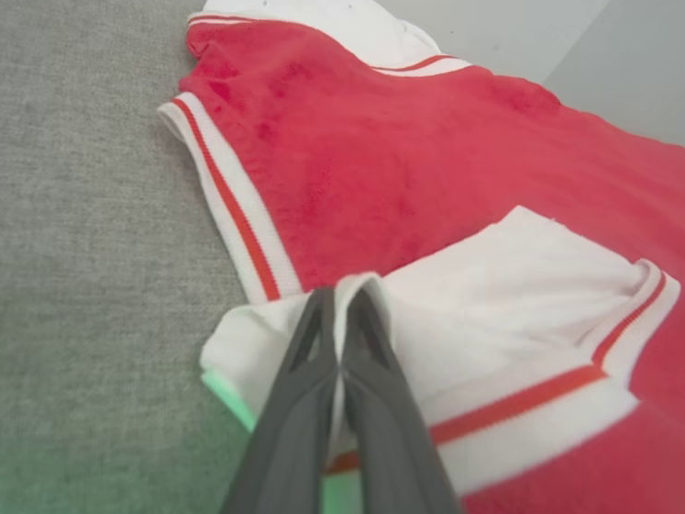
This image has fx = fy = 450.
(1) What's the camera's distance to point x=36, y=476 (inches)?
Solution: 3.4 inches
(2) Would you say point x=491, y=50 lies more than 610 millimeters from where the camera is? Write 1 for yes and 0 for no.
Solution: 0
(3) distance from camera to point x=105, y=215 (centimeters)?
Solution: 12.2 centimeters
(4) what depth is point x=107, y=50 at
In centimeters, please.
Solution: 16.9 centimeters
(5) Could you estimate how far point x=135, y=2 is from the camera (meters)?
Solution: 0.201 meters
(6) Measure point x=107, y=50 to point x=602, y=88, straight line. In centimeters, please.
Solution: 62.4 centimeters
